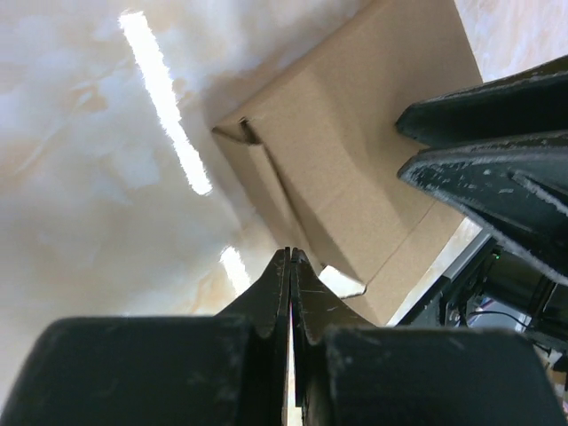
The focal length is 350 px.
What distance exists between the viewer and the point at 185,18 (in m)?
0.11

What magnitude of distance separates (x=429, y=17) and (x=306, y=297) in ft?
0.45

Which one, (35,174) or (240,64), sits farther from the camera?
(240,64)

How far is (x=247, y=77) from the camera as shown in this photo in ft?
0.45

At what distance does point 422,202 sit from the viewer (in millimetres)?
161

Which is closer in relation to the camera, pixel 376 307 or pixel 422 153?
pixel 422 153

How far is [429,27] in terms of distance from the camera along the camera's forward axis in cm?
15.2

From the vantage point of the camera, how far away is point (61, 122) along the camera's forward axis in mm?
101

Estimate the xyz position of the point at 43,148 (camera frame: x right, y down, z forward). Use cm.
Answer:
(-7.2, -1.9, 10.0)

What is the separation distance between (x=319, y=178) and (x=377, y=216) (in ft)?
0.11

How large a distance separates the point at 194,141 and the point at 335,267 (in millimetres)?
77

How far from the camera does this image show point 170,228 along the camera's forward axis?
5.38 inches

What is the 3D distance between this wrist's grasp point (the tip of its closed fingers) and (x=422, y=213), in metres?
0.07

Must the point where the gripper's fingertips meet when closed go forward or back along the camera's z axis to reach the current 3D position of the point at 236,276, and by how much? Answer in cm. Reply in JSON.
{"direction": "forward", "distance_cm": 2.0}

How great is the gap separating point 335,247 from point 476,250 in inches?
13.04

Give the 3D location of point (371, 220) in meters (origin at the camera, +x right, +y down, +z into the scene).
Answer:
(0.034, 0.003, 0.144)

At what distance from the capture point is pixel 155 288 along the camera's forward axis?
0.14 metres

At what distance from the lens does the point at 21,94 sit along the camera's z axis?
9.3 centimetres

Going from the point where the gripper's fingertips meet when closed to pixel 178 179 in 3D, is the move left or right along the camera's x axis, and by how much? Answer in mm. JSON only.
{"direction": "left", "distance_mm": 43}

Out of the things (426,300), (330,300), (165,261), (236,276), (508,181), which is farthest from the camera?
(426,300)

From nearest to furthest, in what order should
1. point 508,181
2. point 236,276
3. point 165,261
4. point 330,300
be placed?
point 330,300
point 508,181
point 165,261
point 236,276

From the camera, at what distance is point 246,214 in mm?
160

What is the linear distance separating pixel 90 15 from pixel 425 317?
37.5 centimetres

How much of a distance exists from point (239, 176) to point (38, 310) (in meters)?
0.09

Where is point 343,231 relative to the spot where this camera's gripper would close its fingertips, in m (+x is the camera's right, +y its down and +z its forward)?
(0.021, -0.012, -0.012)

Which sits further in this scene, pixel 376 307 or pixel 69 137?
pixel 376 307

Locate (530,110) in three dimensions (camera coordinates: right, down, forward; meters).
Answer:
(0.090, -0.038, 0.128)
